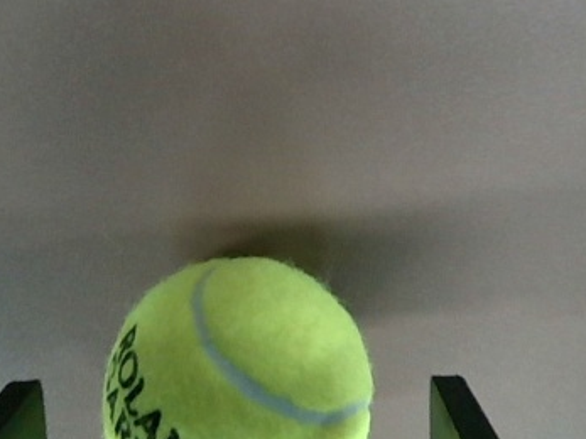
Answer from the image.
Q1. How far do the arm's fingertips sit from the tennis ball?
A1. 26 millimeters

